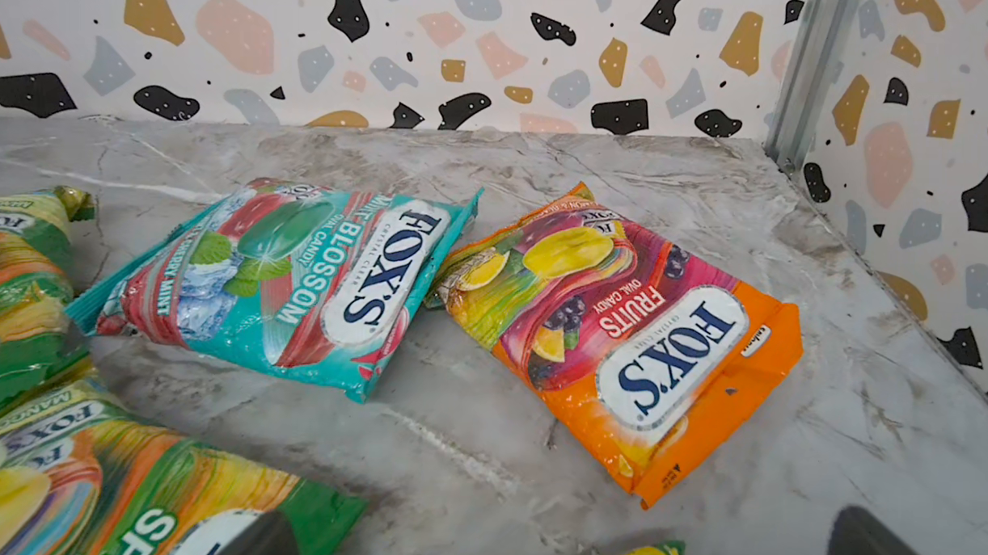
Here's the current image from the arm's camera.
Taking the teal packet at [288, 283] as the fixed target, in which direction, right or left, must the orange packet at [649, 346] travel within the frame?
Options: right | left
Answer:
left
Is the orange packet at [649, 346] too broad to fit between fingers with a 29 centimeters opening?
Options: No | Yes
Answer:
No
